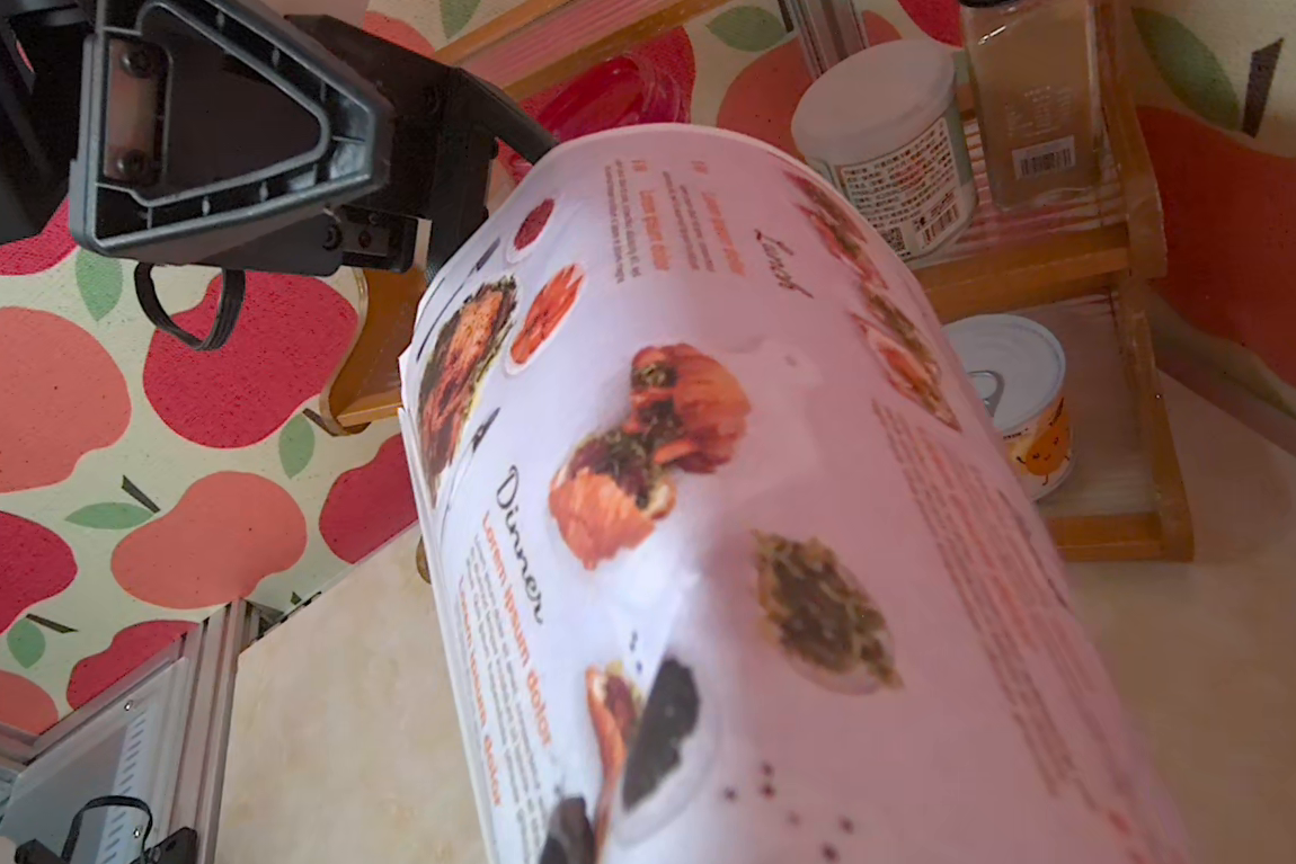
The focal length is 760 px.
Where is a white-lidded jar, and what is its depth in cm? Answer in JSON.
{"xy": [876, 127], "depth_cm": 31.6}
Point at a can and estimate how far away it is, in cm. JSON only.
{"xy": [1011, 357], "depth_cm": 38.6}
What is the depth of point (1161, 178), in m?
0.398
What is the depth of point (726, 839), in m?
0.067
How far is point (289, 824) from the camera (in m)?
0.558
